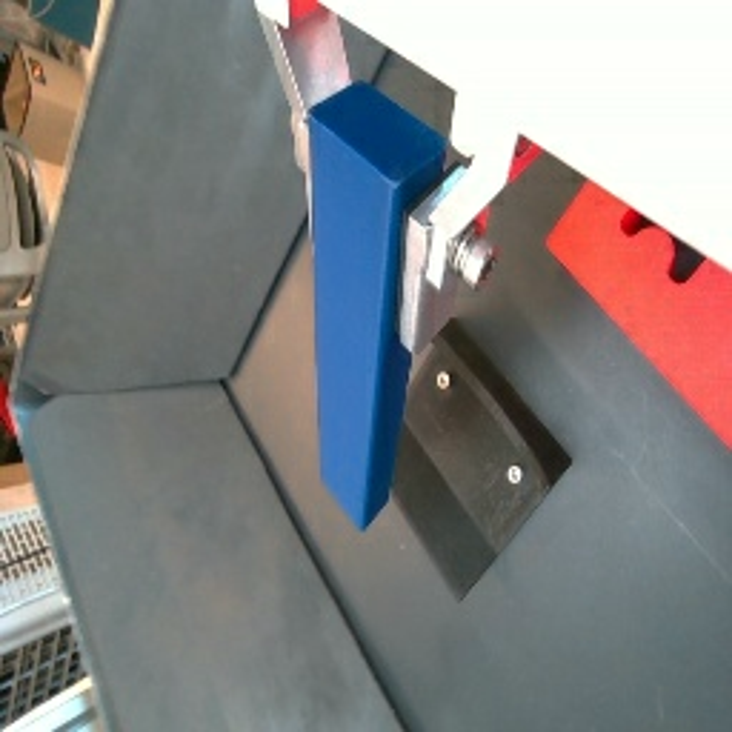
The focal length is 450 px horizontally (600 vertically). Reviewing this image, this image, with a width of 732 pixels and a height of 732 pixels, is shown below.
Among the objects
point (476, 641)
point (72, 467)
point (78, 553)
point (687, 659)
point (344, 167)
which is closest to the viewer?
point (344, 167)

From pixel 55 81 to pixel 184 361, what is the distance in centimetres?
223.0

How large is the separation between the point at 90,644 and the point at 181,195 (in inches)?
13.00

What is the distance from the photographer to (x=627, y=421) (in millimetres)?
294

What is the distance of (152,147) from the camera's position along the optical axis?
41.7cm

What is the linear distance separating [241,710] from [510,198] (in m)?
0.392

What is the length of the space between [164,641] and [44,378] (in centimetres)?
27.5

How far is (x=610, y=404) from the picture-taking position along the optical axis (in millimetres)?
299

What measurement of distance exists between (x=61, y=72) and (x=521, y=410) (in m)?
2.620

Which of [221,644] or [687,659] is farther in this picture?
[221,644]

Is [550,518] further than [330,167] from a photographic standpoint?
Yes

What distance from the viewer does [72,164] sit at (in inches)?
16.65

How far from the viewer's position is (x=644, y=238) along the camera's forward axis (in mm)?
246

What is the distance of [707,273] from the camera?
230 mm

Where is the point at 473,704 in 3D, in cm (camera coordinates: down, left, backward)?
(20.4, -9.3, -35.5)

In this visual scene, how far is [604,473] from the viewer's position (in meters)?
0.302

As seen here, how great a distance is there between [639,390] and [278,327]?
32.7 centimetres

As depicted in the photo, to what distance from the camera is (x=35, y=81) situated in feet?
6.532

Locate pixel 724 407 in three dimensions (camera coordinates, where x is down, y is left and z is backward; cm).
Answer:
(1.6, -18.8, -22.7)

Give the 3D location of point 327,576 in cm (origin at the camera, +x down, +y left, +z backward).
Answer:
(15.5, 3.0, -43.9)

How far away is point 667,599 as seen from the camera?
11.11 inches

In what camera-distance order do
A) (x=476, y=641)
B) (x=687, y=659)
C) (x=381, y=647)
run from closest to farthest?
1. (x=687, y=659)
2. (x=476, y=641)
3. (x=381, y=647)

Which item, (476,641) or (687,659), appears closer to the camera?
(687,659)
